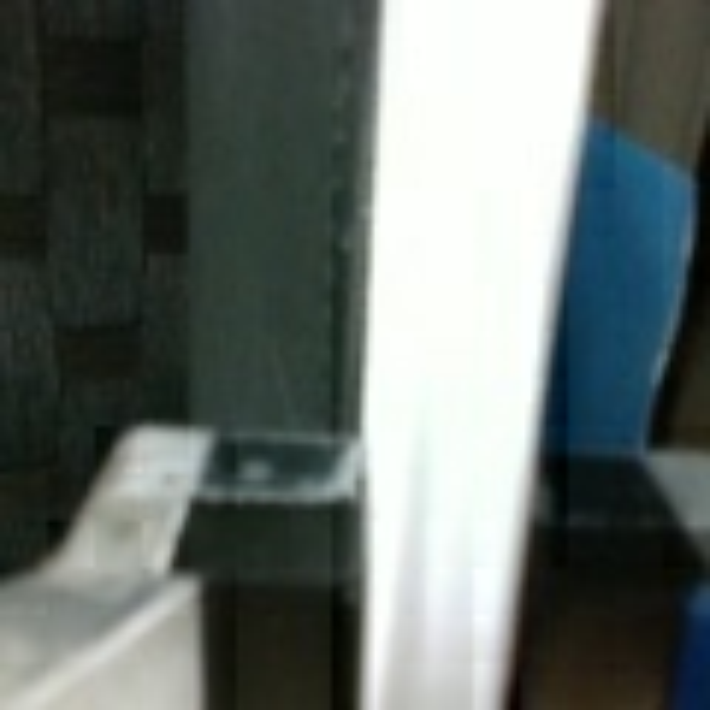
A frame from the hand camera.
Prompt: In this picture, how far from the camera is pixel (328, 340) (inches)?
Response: about 5.4 in

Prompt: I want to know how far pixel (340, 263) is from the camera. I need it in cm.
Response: about 12.5 cm

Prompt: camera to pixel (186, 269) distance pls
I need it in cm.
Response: about 39.2 cm

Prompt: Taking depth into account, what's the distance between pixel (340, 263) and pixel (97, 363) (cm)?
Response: about 30.5 cm

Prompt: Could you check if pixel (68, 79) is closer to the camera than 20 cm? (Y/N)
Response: N

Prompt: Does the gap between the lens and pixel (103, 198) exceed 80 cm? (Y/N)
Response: N

